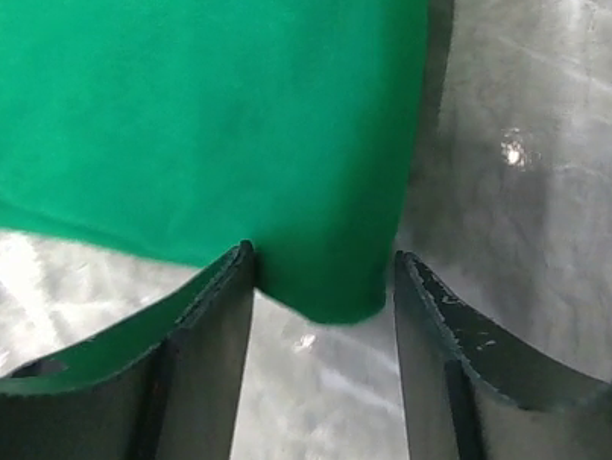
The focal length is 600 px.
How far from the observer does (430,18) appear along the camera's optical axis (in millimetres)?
145

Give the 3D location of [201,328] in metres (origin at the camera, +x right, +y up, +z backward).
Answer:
(-0.017, -0.016, -0.097)

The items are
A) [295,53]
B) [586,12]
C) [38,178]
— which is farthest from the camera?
[38,178]

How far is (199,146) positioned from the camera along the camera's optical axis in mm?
169

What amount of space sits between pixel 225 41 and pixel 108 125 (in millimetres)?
47

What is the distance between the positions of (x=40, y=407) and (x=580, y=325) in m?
0.129

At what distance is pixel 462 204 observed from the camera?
0.150 metres

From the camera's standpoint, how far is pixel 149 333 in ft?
0.308

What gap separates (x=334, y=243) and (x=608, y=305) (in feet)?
0.227

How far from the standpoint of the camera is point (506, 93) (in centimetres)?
14.0

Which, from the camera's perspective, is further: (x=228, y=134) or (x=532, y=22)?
(x=228, y=134)

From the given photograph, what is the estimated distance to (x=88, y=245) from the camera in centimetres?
21.0

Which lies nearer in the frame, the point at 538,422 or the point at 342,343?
the point at 538,422

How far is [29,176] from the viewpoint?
7.70 inches

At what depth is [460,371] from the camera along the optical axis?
77mm

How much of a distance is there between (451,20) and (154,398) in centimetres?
11.4

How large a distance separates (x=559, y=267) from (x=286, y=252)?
0.071 metres

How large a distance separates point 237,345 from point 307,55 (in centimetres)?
7.5

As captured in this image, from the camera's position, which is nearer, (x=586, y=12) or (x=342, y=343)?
(x=586, y=12)

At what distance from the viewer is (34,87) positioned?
0.188 meters

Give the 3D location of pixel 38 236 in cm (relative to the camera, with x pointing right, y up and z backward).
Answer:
(-9.6, -0.2, -22.0)

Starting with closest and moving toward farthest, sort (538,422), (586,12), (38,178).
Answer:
1. (538,422)
2. (586,12)
3. (38,178)

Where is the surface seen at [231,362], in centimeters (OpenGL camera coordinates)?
(-1.4, -2.6, -11.9)
